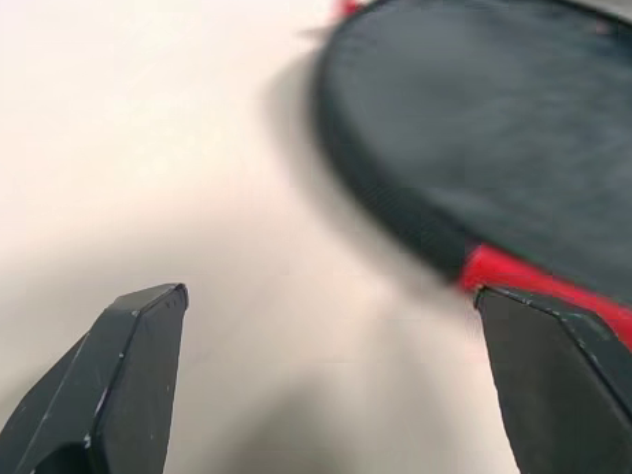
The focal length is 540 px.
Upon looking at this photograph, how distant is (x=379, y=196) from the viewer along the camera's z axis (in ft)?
0.53

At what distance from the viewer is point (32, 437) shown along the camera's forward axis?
2.28 inches

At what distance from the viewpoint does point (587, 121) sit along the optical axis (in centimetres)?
20.2

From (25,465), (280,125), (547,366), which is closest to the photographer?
(25,465)

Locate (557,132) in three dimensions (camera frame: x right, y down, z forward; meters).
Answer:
(0.084, -0.037, 0.194)

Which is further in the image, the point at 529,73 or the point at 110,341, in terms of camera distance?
the point at 529,73

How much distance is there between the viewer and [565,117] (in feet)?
0.66

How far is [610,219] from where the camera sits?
0.17m

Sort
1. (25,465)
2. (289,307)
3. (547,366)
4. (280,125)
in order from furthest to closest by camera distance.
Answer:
(280,125), (289,307), (547,366), (25,465)

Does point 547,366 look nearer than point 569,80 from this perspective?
Yes

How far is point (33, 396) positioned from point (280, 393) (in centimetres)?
6.3

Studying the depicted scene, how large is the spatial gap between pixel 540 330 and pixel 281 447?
5.8 cm

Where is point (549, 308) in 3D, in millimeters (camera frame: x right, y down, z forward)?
(34, 11, 81)

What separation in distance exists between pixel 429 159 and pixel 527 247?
39 millimetres

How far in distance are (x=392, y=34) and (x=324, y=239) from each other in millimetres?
104

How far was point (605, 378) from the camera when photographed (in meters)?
0.07

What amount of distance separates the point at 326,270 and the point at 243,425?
5.0 cm

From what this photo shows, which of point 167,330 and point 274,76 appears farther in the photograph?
point 274,76

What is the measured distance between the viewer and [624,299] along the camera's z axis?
14.6 centimetres

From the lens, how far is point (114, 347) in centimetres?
6.9

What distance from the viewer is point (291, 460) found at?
10.8 cm

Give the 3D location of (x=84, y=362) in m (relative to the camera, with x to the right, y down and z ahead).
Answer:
(-0.030, 0.016, 0.067)

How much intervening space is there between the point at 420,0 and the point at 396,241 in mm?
130
